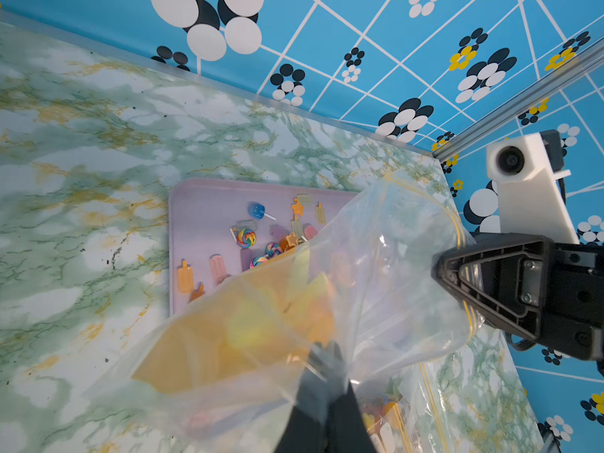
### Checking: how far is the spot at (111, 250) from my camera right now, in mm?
The depth is 286 mm.

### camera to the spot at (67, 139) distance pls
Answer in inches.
Approximately 11.7 in.

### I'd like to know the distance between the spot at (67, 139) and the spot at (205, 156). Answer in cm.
Straight line: 14.3 cm.

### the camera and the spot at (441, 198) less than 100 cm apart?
yes

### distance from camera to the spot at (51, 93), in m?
Depth: 0.304 m.

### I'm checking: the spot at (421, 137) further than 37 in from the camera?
no

